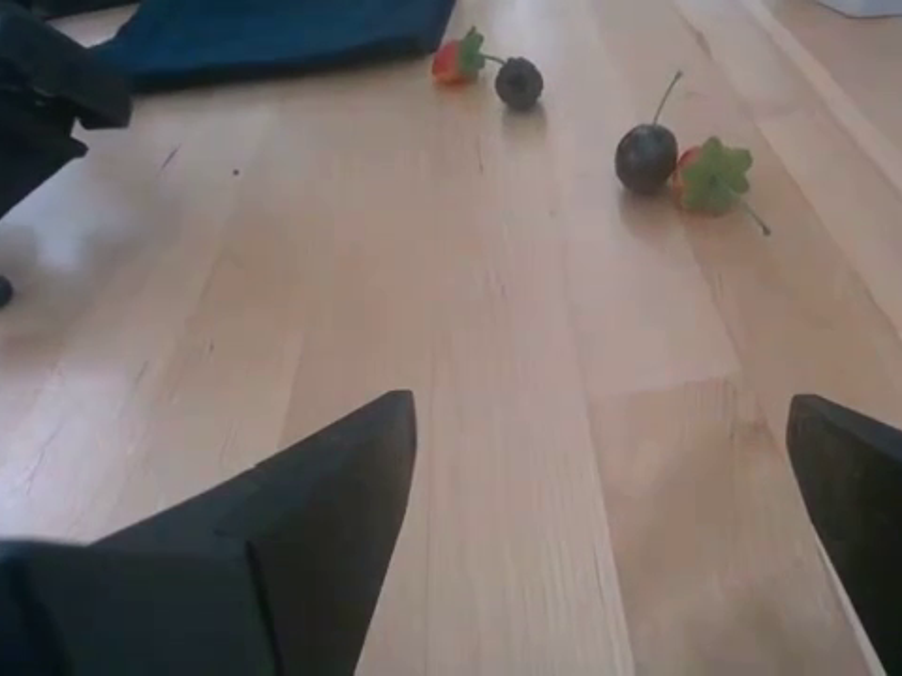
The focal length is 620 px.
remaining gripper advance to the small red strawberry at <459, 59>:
25 centimeters.
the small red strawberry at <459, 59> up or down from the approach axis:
Up.
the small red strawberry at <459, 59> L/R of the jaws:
Left.
